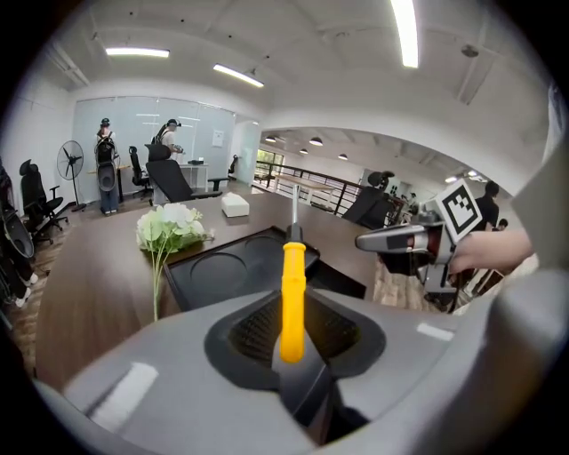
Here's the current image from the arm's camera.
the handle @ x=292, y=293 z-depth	10.7 cm
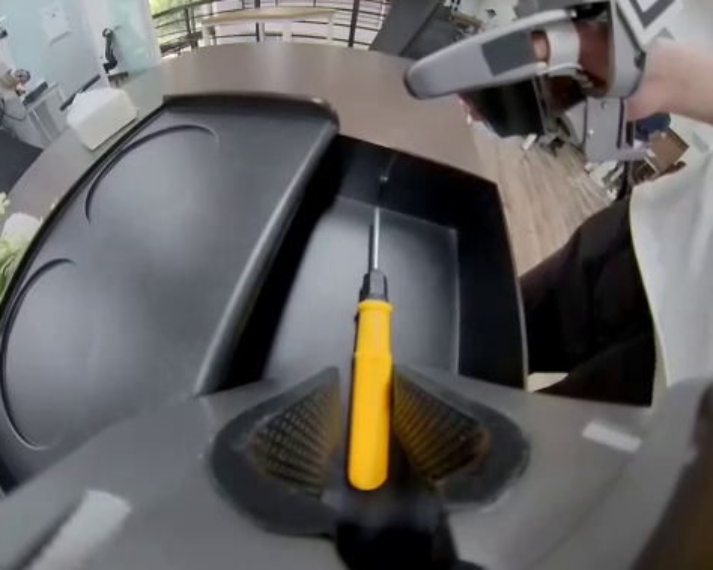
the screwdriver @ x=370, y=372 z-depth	11.9 cm
